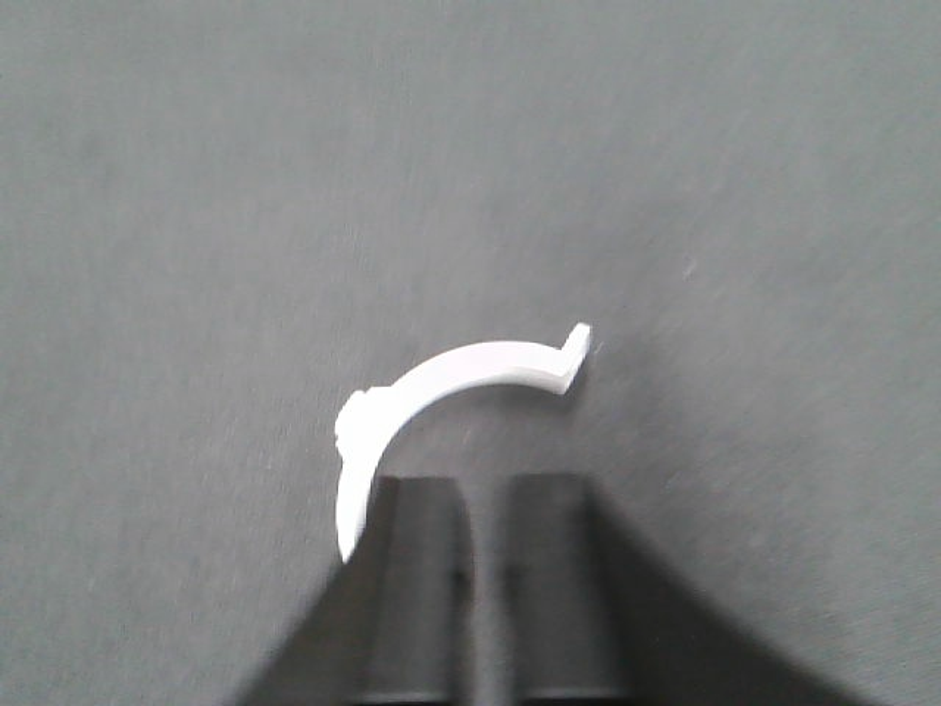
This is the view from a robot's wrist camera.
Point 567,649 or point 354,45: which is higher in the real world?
point 567,649

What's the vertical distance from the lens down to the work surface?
around 29.7 cm

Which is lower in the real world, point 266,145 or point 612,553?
point 266,145

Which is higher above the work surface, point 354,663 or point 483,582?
point 354,663

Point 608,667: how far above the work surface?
around 22.2 cm

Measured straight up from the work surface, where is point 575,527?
around 20.3 cm

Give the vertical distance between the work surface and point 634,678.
around 22.4 cm

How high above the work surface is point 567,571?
around 20.9 cm

